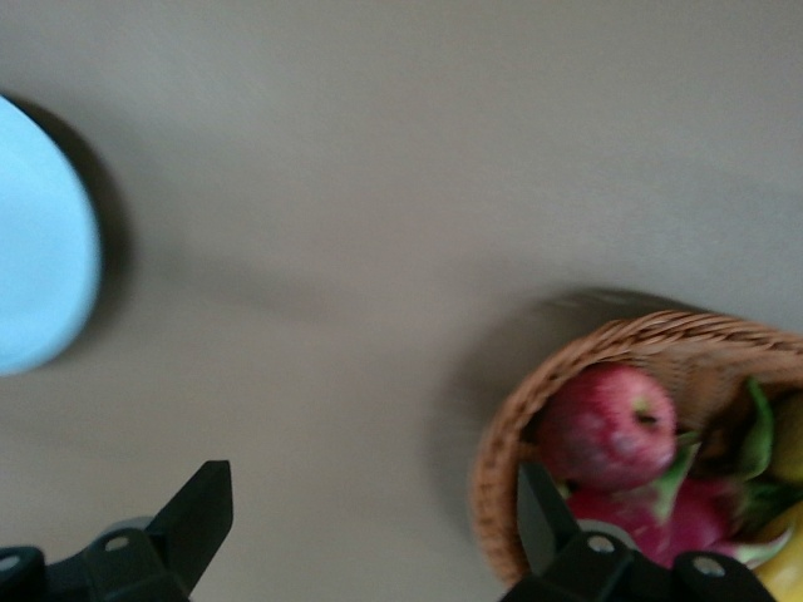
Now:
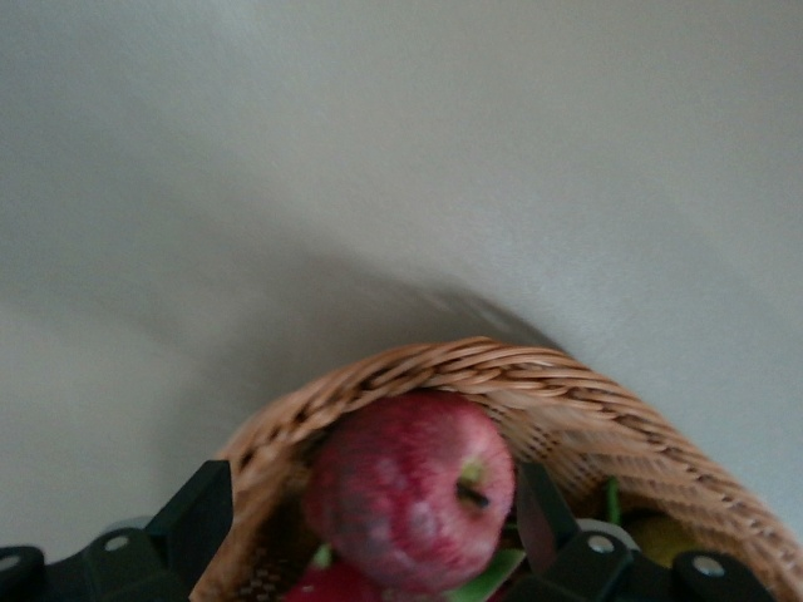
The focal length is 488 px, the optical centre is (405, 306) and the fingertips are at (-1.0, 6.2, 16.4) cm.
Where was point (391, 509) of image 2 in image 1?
[600, 441]
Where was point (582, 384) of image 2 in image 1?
[692, 325]
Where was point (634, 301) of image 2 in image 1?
[713, 245]
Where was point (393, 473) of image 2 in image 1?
[592, 421]
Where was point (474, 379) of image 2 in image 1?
[619, 348]
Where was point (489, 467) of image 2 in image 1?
[649, 398]
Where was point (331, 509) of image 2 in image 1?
[563, 454]
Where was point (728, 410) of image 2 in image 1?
out of view
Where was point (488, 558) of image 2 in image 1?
[673, 452]
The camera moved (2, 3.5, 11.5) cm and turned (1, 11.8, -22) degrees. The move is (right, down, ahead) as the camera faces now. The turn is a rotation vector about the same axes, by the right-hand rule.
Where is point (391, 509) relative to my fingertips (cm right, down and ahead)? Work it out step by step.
Match in image 1: (600, 441)
Lens distortion: small
Corrected for the turn = (600, 441) rotated by (-1, -11.8, 22) degrees = (432, 486)
Shift in x = 432 − 391 = 41 px
Pixels from centre = 432 − 405 = 27 px
Depth = (focal length × move right − pixels from centre × move ahead) / shift = (488 × 2 − 27 × 11.5) / 41 = (976 − 310.5) / 41 = 665.5 / 41 = 16.2 cm
Right of the camera = (x − centre x) × depth / focal length = (391 − 405) × 16.2 / 488 = -0.5 cm
Down from the camera = (y − centre y) × depth / focal length = (509 − 306) × 16.2 / 488 = 6.7 cm
From the fingertips = (right, down, depth) − fingertips = (-0.5, 6.7, 16.2) − (-1.0, 6.2, 16.4) = (0.5, 0.5, -0.2) cm
Between the fingers? yes
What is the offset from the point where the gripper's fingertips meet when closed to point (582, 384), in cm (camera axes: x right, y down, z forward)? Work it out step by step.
Match in image 1: (692, 325)
Lens distortion: small, but the point shifts too little to triangulate reliably
Estimated depth ≈ 19.6 cm
Right of the camera = (x − centre x) × depth / focal length = (582 − 405) × 19.6 / 488 = 7.1 cm
Down from the camera = (y − centre y) × depth / focal length = (384 − 306) × 19.6 / 488 = 3.1 cm
From the fingertips = (right, down, depth) − fingertips = (7.1, 3.1, 19.6) − (-1.0, 6.2, 16.4) = (8.1, -3.1, 3.2) cm
Between the fingers? no
